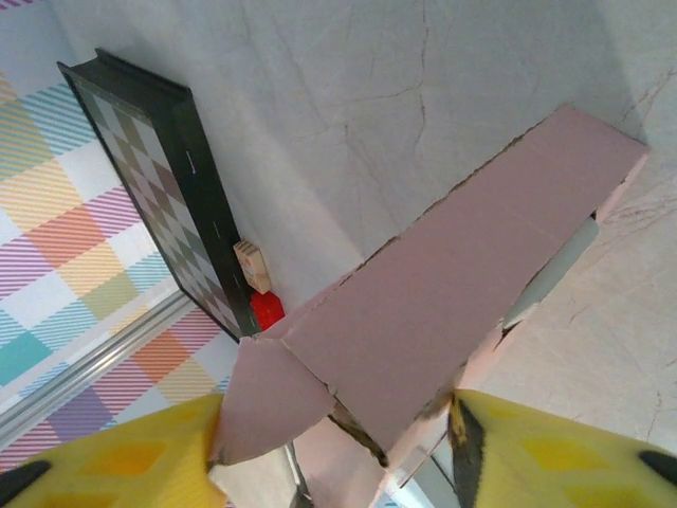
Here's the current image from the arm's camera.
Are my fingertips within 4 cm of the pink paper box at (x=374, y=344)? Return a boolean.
true
